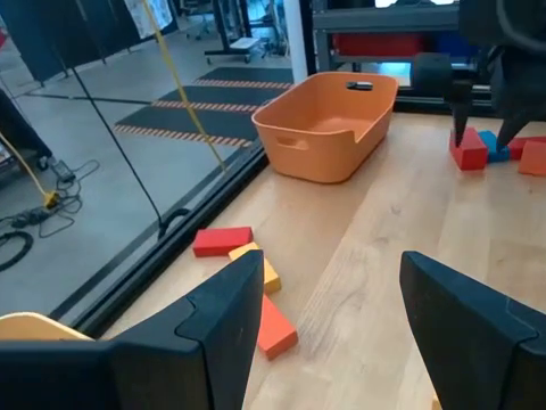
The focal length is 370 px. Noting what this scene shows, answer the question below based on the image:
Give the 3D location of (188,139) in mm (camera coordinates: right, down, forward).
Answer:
(-600, -467, 2691)

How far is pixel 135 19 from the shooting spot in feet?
16.967

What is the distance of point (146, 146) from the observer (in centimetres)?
271.6

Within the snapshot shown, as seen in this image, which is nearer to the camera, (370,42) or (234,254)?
(234,254)

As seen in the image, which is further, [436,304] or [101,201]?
[101,201]

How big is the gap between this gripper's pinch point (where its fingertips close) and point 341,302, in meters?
0.225

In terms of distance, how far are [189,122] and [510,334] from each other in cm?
305.1

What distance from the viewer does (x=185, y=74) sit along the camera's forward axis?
4018mm

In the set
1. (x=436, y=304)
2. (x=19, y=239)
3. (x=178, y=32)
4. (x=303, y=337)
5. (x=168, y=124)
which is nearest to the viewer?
(x=436, y=304)

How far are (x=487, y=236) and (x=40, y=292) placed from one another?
1.813m

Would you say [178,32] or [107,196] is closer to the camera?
[107,196]

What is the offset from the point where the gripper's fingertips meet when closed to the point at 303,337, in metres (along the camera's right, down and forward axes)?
(0.007, 0.088, 0.191)

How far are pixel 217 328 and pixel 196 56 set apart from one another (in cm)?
486.1

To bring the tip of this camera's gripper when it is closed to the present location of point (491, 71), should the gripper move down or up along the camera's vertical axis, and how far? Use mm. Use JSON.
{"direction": "up", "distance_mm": 151}

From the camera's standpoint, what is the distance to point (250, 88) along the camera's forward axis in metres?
3.352

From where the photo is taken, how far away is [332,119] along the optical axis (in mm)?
619

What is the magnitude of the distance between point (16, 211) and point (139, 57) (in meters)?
3.391

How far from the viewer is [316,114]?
24.21 inches

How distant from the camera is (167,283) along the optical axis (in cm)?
37.8

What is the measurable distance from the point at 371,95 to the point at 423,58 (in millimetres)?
183

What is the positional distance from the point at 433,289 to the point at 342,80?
555mm

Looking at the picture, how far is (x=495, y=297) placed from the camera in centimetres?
7.1

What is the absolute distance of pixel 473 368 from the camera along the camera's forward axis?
2.67 inches

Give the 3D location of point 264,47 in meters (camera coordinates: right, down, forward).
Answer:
(-0.086, -1.720, 4.048)

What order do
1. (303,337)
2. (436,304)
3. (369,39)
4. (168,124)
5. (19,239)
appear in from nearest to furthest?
(436,304) < (303,337) < (19,239) < (369,39) < (168,124)

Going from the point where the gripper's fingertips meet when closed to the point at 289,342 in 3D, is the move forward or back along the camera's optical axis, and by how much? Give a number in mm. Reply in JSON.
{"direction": "forward", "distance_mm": 181}

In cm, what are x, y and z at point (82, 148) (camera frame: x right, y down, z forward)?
(-144.5, -42.8, 290.5)
